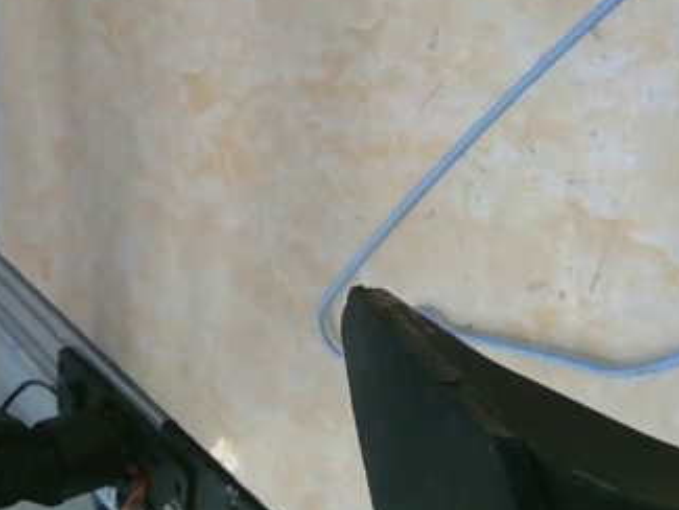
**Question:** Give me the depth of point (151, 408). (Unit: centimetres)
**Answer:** 66.8 cm

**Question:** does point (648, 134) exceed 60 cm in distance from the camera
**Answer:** no

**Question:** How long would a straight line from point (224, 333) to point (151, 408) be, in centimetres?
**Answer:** 12.5 cm

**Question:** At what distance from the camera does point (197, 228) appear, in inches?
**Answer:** 23.0 in

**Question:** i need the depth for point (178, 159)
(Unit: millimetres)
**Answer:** 584 mm

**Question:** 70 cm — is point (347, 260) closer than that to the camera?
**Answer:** yes

